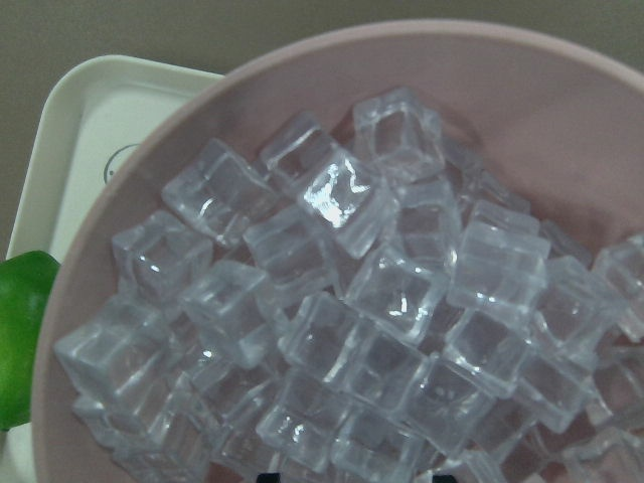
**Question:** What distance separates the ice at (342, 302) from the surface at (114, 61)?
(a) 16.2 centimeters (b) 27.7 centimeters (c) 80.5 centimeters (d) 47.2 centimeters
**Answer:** a

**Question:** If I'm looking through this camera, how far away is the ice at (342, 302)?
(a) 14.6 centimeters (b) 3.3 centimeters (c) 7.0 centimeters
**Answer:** a

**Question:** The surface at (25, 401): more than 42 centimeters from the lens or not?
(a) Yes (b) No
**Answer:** b

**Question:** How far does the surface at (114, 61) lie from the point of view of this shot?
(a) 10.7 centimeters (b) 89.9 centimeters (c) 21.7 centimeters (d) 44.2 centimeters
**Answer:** c

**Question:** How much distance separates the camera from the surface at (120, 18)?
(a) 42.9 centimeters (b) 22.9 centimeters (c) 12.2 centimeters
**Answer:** b

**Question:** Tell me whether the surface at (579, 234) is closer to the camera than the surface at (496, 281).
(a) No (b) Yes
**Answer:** a

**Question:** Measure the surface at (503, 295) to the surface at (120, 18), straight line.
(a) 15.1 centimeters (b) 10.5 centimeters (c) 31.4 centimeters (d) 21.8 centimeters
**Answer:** d

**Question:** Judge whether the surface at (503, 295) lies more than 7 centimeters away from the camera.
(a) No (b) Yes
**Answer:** b

